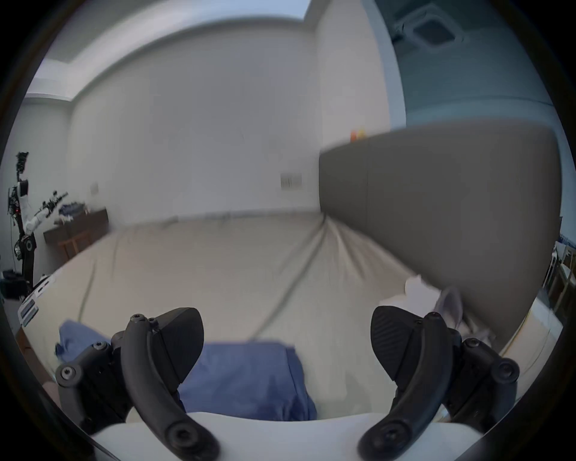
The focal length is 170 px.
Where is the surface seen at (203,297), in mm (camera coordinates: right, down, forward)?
(-257, 202, 452)

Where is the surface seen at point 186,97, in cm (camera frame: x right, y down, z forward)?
(-87.8, -115.3, 99.2)

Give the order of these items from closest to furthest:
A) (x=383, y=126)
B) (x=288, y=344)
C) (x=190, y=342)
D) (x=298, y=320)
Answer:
(x=190, y=342), (x=288, y=344), (x=298, y=320), (x=383, y=126)

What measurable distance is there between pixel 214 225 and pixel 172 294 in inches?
29.87

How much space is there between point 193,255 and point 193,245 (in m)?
0.141

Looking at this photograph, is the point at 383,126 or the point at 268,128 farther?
the point at 268,128

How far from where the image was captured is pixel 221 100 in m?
1.076

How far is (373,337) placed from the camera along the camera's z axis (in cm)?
8.0

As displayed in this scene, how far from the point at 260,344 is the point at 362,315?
0.248m

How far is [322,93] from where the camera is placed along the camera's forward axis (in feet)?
3.623

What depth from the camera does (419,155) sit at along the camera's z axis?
15.55 inches

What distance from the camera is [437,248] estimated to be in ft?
1.238

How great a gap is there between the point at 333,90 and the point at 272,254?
1.199 meters

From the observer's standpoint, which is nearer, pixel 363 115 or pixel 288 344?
pixel 288 344

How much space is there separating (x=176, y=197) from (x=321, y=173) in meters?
1.263

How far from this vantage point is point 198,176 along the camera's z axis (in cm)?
125.9

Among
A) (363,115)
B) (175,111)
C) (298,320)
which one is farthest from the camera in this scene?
(175,111)

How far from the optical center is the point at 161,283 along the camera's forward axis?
506 mm

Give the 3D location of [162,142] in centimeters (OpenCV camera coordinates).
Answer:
(-109.4, -77.4, 108.9)

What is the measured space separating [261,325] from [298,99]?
1.578 m

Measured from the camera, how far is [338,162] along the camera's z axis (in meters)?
0.987

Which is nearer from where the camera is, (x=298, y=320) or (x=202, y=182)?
(x=298, y=320)

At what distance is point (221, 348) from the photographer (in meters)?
0.278
